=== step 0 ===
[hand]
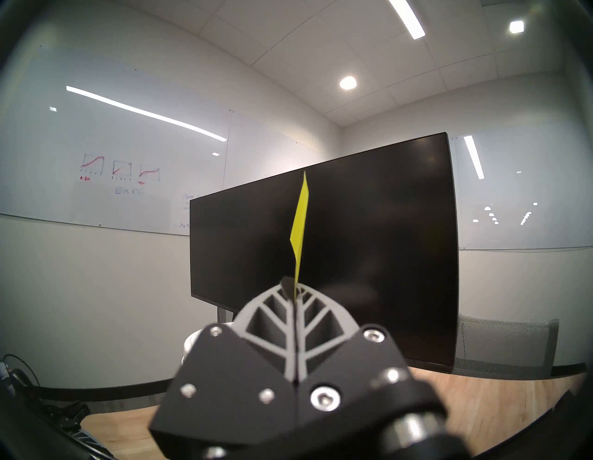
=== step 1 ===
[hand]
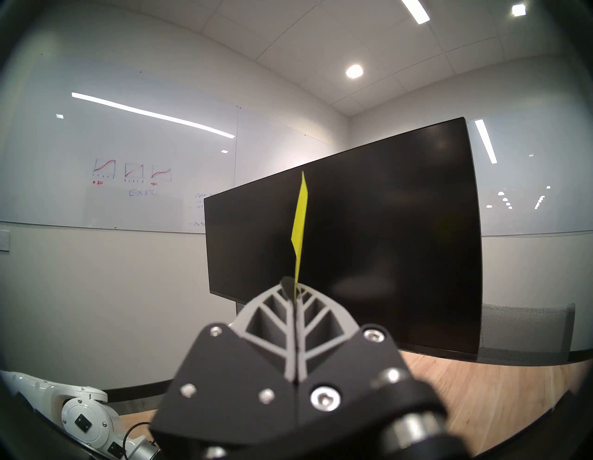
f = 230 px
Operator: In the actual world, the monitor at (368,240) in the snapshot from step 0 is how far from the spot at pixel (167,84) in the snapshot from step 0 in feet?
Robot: 6.8
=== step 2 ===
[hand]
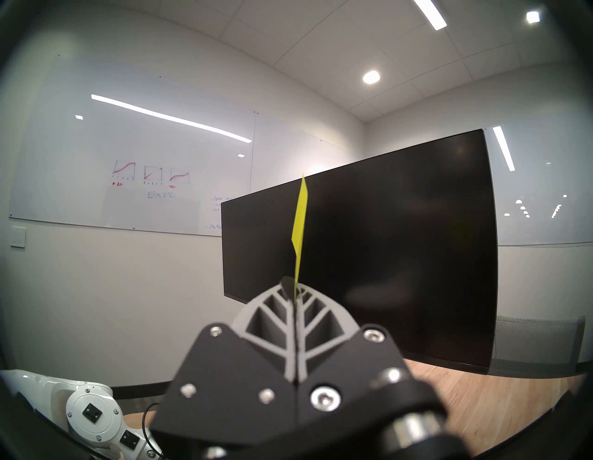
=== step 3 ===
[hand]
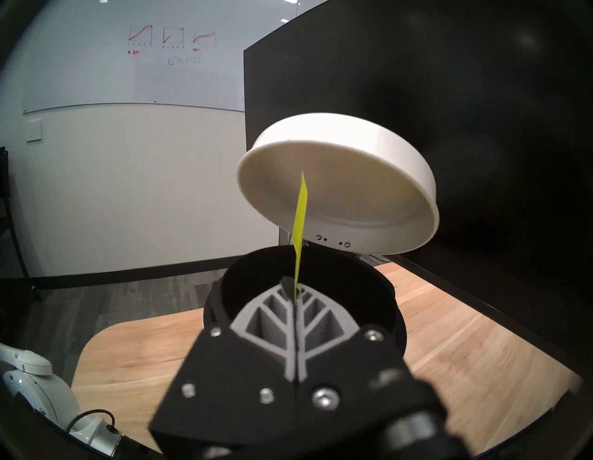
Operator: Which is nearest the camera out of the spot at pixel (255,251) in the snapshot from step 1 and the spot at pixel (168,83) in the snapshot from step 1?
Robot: spot at pixel (255,251) in the snapshot from step 1
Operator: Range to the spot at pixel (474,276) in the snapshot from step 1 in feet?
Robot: 0.9
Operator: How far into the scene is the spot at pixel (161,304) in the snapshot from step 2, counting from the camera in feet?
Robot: 5.1
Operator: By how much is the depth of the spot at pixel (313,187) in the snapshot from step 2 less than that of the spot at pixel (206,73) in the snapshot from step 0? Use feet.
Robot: 4.5
